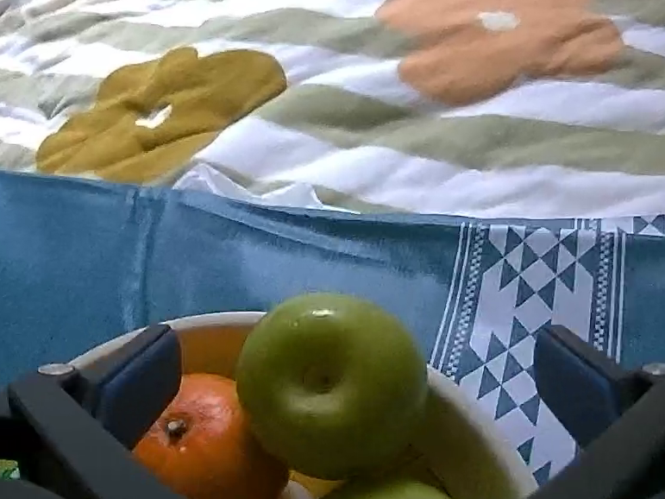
(1) Which way, left or right, should the bowl at (x=461, y=448) be dragged across the image to reach the green apple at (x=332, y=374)?
Solution: left
(2) Is the green apple narrow enough to go between the gripper's fingers at their full opening of 0.1m? Yes or no?
Solution: yes
